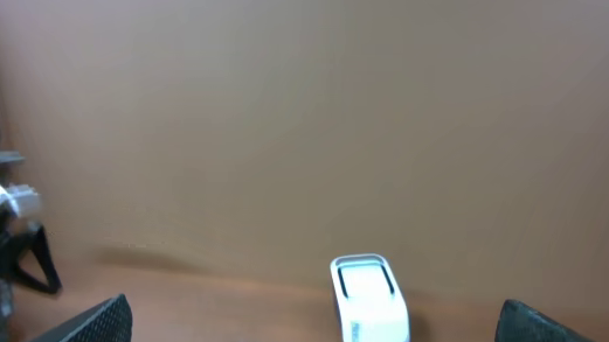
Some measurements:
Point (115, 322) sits 0.088 m from the camera.
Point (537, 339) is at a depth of 0.076 m.
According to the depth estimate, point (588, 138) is 0.501 m from the camera.
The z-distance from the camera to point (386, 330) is 0.483 m.
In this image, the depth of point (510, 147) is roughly 0.539 m.
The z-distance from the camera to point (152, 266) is 0.835 m.
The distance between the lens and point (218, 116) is 0.703 m.
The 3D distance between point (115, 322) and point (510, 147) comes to 0.570 m.
